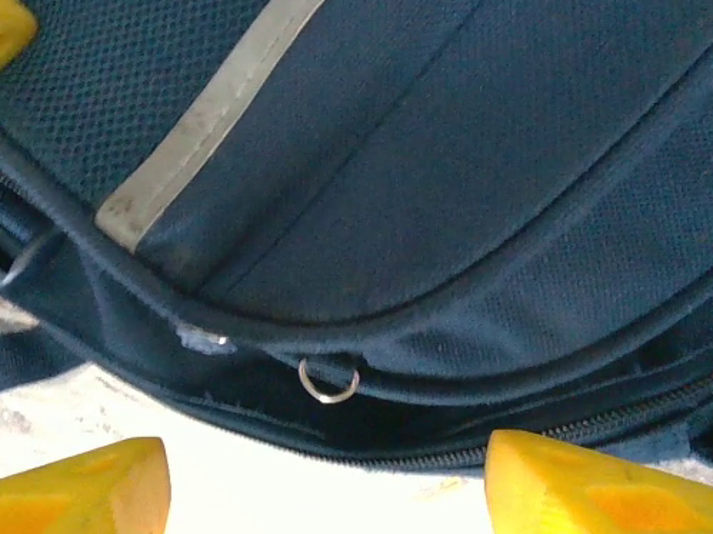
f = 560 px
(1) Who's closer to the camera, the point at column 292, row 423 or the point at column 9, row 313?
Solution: the point at column 292, row 423
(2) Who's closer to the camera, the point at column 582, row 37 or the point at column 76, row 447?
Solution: the point at column 582, row 37
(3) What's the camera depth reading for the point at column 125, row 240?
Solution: 0.101 m
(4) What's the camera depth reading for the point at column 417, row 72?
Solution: 0.103 m
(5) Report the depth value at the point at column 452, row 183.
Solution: 0.107 m
